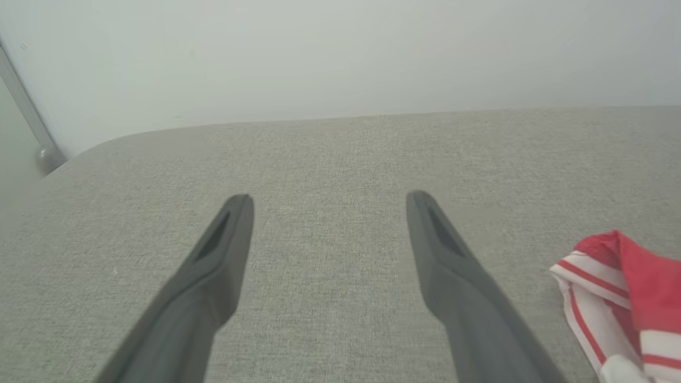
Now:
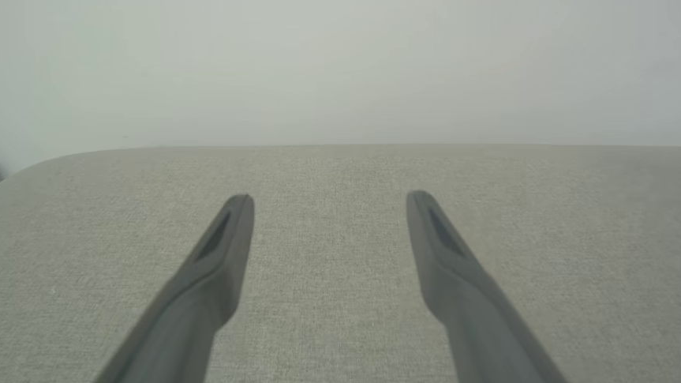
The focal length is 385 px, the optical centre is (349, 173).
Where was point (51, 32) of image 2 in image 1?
[101, 15]
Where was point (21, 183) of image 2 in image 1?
[82, 165]
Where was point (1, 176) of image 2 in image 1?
[64, 158]
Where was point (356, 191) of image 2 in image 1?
[420, 163]
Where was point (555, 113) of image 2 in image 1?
[636, 72]
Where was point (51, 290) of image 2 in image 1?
[113, 270]
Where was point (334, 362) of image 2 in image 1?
[413, 352]
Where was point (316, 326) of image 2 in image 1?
[390, 311]
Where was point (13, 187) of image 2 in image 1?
[74, 169]
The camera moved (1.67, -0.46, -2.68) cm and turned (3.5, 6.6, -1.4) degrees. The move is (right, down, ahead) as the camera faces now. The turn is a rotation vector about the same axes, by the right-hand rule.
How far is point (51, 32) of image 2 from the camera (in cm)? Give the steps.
Match in image 1: (101, 15)
Lens distortion: too large to triangulate
Depth by eye ≈ 60.1 cm
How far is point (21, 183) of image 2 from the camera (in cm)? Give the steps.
Match in image 1: (82, 165)
Lens distortion: too large to triangulate
Depth by eye ≈ 41.7 cm
